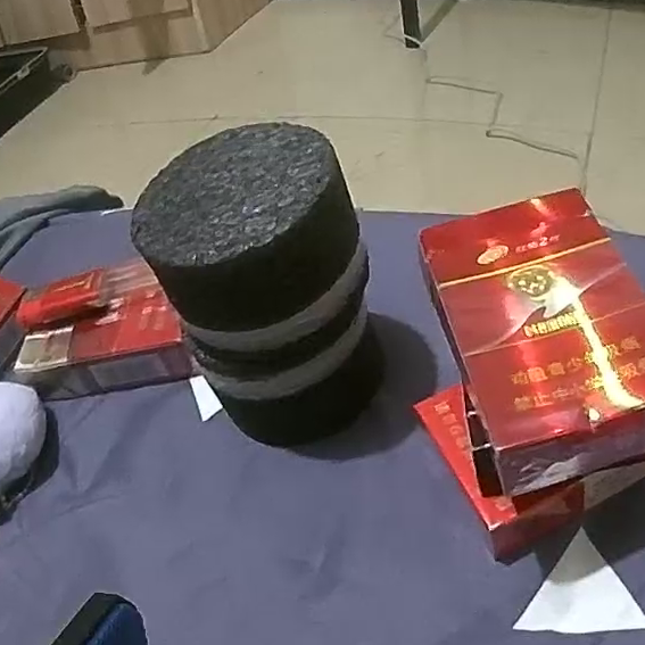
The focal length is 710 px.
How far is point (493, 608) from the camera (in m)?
0.213
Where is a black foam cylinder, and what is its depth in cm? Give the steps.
Location: (264, 314)
Edge pixels: (184, 329), (361, 241)
Span in pixels = √((361 - 184)² + (329 - 241)²) = 198 px
Actual span ≈ 6.1 cm
Distance from the camera = focal length × actual span / span in pixels = 710 × 6.1 / 198 = 21.9 cm
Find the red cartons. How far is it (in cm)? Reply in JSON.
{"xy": [571, 360], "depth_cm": 17.8}
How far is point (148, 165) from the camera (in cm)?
131.1
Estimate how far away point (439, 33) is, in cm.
152.3
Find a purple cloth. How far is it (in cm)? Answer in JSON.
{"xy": [378, 644], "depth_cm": 21.1}
